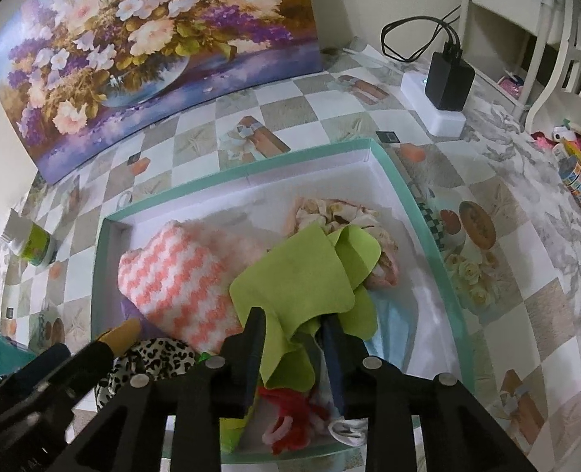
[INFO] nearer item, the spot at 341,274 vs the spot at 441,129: The spot at 341,274
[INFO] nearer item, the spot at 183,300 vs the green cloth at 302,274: The green cloth at 302,274
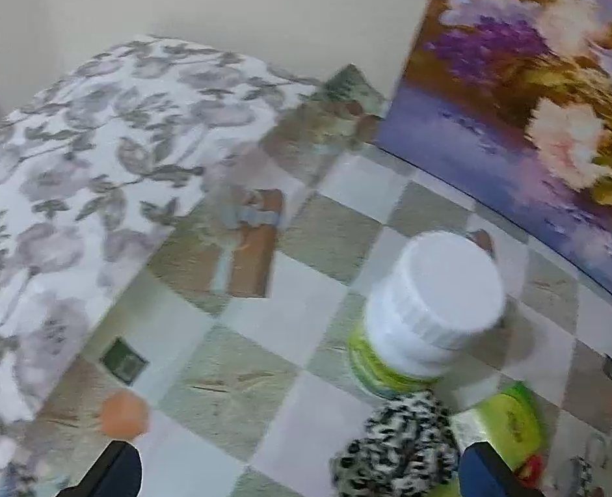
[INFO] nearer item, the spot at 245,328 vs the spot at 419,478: The spot at 419,478
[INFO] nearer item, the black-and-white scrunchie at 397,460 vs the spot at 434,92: The black-and-white scrunchie at 397,460
